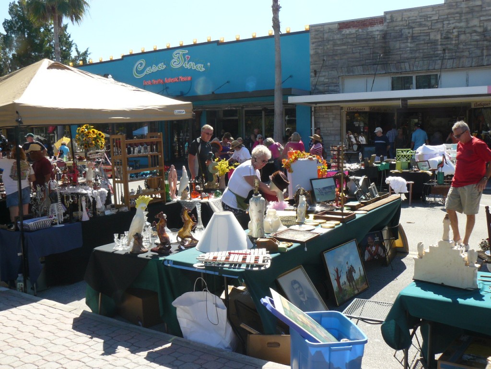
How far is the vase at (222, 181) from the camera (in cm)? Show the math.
Edges: (223, 174), (223, 190)
Real span ≈ 26.1 cm
Span in the image = 190 - 174 = 16 px
Focal length ≈ 460 px
Distance = focal length × real span / span in the image = 460 × 26.1 / 16 = 750.4 cm
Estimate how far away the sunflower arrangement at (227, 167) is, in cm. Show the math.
Edges: (215, 166), (237, 166)
Real span ≈ 35.2 cm
Span in the image = 237 - 215 = 22 px
Distance = focal length × real span / span in the image = 460 × 35.2 / 22 = 736.0 cm
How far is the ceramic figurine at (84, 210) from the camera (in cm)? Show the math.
Edges: (84, 197), (84, 221)
Real span ≈ 31.2 cm
Span in the image = 221 - 197 = 24 px
Distance = focal length × real span / span in the image = 460 × 31.2 / 24 = 598.0 cm
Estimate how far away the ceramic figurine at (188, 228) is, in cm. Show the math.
Edges: (184, 207), (187, 248)
Real span ≈ 39.4 cm
Span in the image = √((187 - 184)² + (248 - 207)²) = 41 px
Distance = focal length × real span / span in the image = 460 × 39.4 / 41 = 442.0 cm
